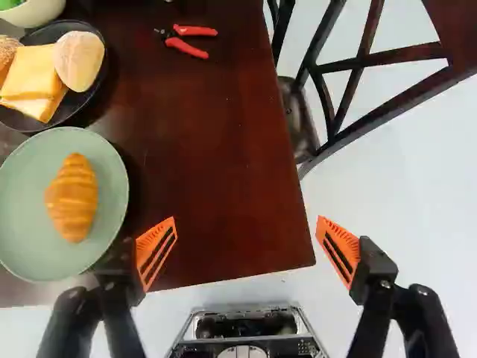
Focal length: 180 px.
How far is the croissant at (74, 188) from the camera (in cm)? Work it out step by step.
True span ≈ 12.0 cm
Edges: (60, 232), (85, 157)
Apparent span = √((85 − 60)² + (232 − 157)²) = 79 px
Distance from the camera = focal length × true span / apparent span = 180 × 12.0 / 79 = 27.3 cm
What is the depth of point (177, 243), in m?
0.28
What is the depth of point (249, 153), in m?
0.31
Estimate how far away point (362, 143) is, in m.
1.05
